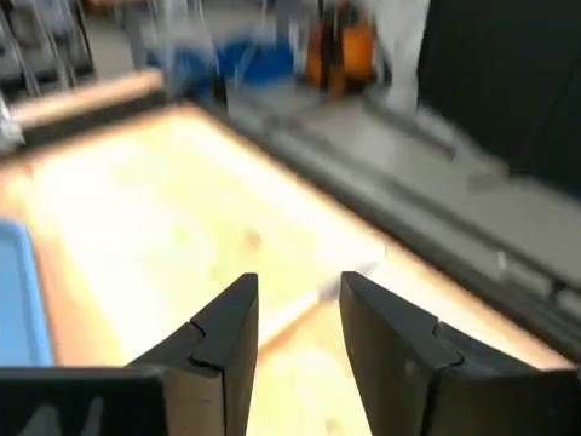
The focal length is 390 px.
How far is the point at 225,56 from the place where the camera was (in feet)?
9.052

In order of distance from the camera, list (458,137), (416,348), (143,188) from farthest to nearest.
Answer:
(458,137), (143,188), (416,348)

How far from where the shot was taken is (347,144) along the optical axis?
2273mm

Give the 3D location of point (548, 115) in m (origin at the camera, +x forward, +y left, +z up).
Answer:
(1.838, -1.155, 0.459)

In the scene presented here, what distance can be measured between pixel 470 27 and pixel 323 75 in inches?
35.89

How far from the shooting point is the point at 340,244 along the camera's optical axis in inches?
18.42

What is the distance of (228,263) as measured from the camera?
43.5cm

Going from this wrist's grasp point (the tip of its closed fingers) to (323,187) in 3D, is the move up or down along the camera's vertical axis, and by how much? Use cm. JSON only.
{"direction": "up", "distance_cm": 6.0}

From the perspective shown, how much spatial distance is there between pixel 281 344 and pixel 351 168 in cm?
178.5

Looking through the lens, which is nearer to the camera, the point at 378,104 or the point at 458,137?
the point at 458,137

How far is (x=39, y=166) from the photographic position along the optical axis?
1.813 feet

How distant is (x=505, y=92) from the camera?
201.9cm

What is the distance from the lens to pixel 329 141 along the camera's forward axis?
2.288m

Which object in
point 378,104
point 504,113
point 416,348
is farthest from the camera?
point 378,104

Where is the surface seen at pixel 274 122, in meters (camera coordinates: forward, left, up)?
(2.432, 0.106, 0.590)

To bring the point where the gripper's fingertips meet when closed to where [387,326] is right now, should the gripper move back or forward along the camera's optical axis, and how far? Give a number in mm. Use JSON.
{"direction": "back", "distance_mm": 34}

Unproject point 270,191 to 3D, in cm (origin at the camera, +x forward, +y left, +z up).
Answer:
(53.5, 2.8, 3.5)

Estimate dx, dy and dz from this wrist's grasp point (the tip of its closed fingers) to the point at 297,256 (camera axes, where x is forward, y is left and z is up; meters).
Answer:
(0.342, -0.005, -0.025)

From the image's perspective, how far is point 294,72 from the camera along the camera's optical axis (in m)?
2.981

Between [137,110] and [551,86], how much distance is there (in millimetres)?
1846

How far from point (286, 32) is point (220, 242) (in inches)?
121.06

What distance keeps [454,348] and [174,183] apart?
1.679 ft

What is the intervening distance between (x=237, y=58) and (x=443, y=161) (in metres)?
1.550

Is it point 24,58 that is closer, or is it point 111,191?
point 111,191

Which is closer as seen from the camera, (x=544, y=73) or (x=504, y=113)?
(x=544, y=73)

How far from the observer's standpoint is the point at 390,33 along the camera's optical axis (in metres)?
3.600

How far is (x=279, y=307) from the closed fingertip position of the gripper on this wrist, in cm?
29.4
